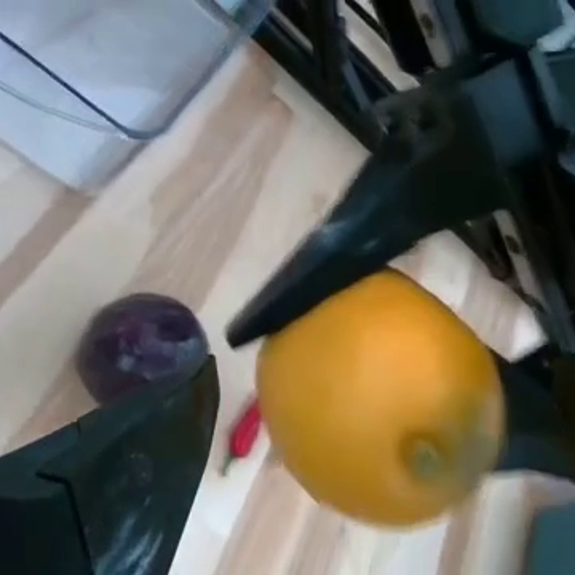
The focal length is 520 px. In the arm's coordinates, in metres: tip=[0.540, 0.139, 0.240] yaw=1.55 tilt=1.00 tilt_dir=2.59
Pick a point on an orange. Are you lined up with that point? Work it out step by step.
Orange: pixel (379, 396)
Going straight down, the gripper lands at: (390, 378)
Error right in the picture ~ -0.005 m
Error up in the picture ~ -0.005 m
Picture right, in the arm's axes = (cos(yaw), sin(yaw)) = (cos(1.55), sin(1.55)) = (0.021, 1.000)
Picture up, in the arm's axes = (-sin(yaw), cos(yaw)) = (-1.000, 0.021)
Move = error right * picture right + error up * picture up = -0.005 * (0.021, 1.000) + (-0.005) * (-1.000, 0.021) = (0.005, -0.005) m
Target = tip + move = (0.540, 0.139) + (0.005, -0.005) = (0.545, 0.134) m
Distance to move = sqrt(0.005**2 + (-0.005)**2) = 0.007 m
Lined up (within 0.02 m)? 0.007 < 0.02, so yes
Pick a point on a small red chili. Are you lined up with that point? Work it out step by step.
Small red chili: pixel (243, 430)
Going straight down, the gripper lands at: (390, 378)
Error right in the picture ~ 0.082 m, ignoring height (the point only appears left of the landing spot because of the viewpoint)
Error up in the picture ~ 0.033 m, ignoring height (the point only appears below the landing spot because of the viewpoint)
Picture right, in the arm's axes = (cos(yaw), sin(yaw)) = (cos(1.55), sin(1.55)) = (0.021, 1.000)
Picture up, in the arm's axes = (-sin(yaw), cos(yaw)) = (-1.000, 0.021)
Move = error right * picture right + error up * picture up = 0.082 * (0.021, 1.000) + 0.033 * (-1.000, 0.021) = (-0.031, 0.083) m
Target = tip + move = (0.540, 0.139) + (-0.031, 0.083) = (0.509, 0.222) m
Distance to move = sqrt((-0.031)**2 + 0.083**2) = 0.089 m
Lined up (within 0.02 m)? 0.089 >= 0.02, so no
